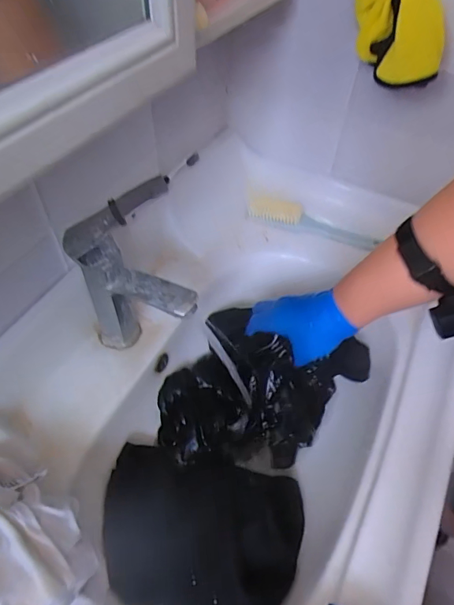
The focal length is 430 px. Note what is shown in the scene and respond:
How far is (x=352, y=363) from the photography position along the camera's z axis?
1.908ft

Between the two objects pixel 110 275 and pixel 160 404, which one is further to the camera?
pixel 160 404

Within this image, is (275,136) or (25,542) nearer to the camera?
(25,542)

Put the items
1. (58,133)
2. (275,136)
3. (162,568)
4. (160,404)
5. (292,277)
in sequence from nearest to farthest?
(58,133) < (162,568) < (160,404) < (292,277) < (275,136)

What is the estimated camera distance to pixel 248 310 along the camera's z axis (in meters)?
0.66

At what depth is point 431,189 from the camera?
699 millimetres

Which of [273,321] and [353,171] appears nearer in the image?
[273,321]

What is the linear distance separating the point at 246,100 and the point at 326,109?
0.541 ft

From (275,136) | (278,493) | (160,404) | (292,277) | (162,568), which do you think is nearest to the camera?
(162,568)

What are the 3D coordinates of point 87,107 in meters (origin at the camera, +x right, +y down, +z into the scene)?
(-0.089, -0.124, 0.271)

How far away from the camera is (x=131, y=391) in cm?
55.3

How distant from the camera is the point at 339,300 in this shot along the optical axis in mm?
491

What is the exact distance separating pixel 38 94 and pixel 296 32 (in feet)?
1.83

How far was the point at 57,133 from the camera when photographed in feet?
0.84

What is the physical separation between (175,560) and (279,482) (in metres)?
0.17

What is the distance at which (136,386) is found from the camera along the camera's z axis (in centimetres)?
56.0

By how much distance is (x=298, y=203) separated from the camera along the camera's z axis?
2.469 feet

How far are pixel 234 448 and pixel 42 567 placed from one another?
30.5 centimetres

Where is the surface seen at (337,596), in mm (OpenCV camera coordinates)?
(104, 278, 403)

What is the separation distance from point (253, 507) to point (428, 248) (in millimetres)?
353

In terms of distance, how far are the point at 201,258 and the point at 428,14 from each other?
0.42 m

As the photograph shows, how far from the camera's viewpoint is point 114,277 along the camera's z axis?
1.531 ft

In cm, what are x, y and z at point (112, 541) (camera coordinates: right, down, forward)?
(-12.2, 25.5, 45.3)
